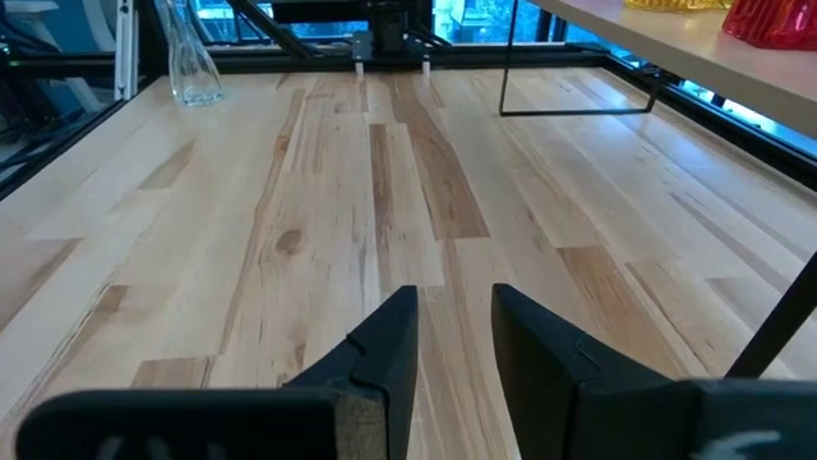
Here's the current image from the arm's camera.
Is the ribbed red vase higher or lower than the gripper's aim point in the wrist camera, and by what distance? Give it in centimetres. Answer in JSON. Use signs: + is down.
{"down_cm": -8.1}
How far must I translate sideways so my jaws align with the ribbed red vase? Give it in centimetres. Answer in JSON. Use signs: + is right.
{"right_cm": 17.0}
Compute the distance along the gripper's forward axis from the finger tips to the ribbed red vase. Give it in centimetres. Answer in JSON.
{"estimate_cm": 13.9}
